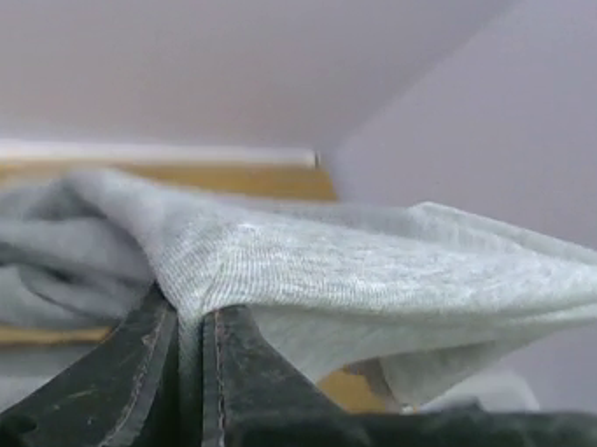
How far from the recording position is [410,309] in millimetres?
183

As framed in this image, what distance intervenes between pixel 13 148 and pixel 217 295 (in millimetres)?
600

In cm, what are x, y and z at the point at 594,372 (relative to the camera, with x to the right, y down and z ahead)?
(33.7, 17.1, 82.7)

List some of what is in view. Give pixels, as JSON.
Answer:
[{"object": "grey cloth", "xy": [358, 260]}]

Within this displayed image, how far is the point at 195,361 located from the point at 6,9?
0.473 meters

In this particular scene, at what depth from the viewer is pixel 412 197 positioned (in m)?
0.970

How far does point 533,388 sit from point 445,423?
0.905 m

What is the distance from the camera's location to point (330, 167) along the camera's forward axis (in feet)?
3.426

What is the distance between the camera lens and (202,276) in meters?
0.135

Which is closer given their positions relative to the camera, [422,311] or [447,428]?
[447,428]

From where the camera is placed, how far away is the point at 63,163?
704mm

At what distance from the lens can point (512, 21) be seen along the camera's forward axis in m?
0.858

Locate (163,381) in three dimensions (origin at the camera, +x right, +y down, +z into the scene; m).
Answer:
(-0.019, 0.022, 0.093)

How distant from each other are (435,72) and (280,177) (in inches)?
9.62

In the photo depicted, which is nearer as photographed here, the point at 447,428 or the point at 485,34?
the point at 447,428

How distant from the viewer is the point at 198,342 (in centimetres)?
11.6

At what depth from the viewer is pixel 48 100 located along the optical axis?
0.621 metres

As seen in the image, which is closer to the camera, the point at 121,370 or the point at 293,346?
the point at 121,370
